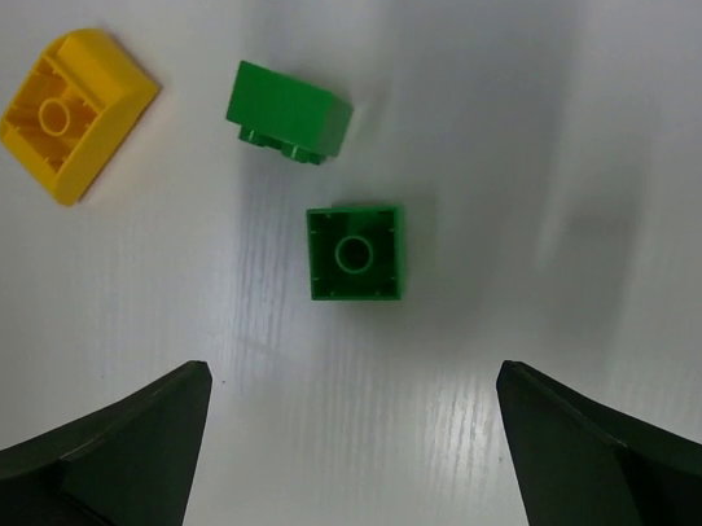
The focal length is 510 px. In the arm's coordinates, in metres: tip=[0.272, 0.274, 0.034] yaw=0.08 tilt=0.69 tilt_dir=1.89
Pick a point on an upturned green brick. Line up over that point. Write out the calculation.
Upturned green brick: pixel (354, 251)
Spot straight below the gripper: (379, 335)
Gap right in the picture ≈ -0.006 m
Gap up in the picture ≈ 0.034 m
Picture right, in the arm's axes = (cos(yaw), sin(yaw)) = (cos(0.08), sin(0.08)) = (0.997, 0.080)
Picture up, in the arm's axes = (-sin(yaw), cos(yaw)) = (-0.080, 0.997)
Move = gap right * picture right + gap up * picture up = -0.006 * (0.997, 0.080) + 0.034 * (-0.080, 0.997) = (-0.009, 0.033) m
New position = tip + move = (0.272, 0.274) + (-0.009, 0.033) = (0.263, 0.307) m
Length of the move = sqrt((-0.009)^2 + 0.033^2) = 0.034 m
Lined up before moving (within 0.02 m)? 0.034 >= 0.02, so no
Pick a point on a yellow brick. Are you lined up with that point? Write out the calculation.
Yellow brick: pixel (74, 110)
Spot straight below the gripper: (379, 335)
Gap right in the picture ≈ -0.111 m
Gap up in the picture ≈ 0.085 m
Picture right, in the arm's axes = (cos(yaw), sin(yaw)) = (cos(0.08), sin(0.08)) = (0.997, 0.080)
Picture up, in the arm's axes = (-sin(yaw), cos(yaw)) = (-0.080, 0.997)
Move = gap right * picture right + gap up * picture up = -0.111 * (0.997, 0.080) + 0.085 * (-0.080, 0.997) = (-0.117, 0.076) m
New position = tip + move = (0.272, 0.274) + (-0.117, 0.076) = (0.155, 0.350) m
Length of the move = sqrt((-0.117)^2 + 0.076^2) = 0.140 m
Lined up (within 0.02 m)? 0.140 >= 0.02, so no
